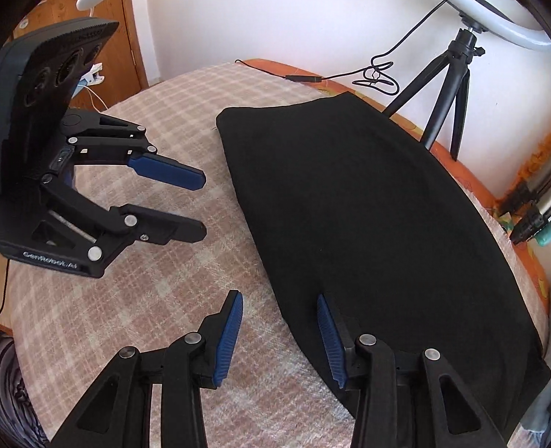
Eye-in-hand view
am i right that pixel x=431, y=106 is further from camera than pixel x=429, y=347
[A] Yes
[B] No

[A] Yes

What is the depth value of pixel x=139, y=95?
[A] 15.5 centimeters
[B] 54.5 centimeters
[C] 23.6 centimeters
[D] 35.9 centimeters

[D] 35.9 centimeters

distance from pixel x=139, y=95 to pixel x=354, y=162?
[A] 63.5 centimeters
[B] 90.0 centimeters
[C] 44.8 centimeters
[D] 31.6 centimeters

[C] 44.8 centimeters

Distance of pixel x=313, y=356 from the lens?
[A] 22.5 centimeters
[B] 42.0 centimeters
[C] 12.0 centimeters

[C] 12.0 centimeters

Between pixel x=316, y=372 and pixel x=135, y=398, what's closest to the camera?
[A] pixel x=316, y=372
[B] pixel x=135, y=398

[B] pixel x=135, y=398

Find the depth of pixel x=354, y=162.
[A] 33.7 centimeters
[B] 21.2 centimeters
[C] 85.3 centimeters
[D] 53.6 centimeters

[B] 21.2 centimeters

